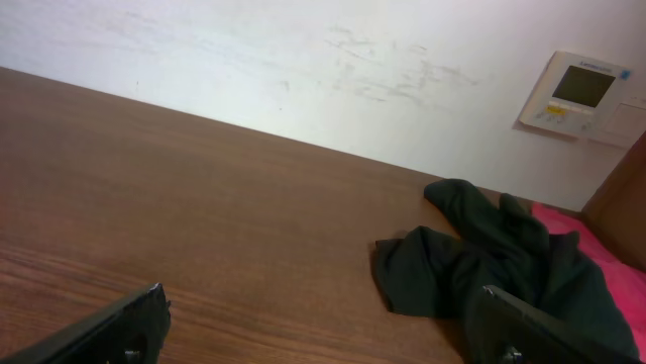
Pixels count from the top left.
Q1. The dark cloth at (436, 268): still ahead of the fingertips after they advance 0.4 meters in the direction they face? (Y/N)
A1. N

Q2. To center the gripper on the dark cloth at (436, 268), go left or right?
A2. right

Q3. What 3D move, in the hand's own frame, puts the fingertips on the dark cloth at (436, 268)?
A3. 0.126 meters right, 0.165 meters down, 0.216 meters forward

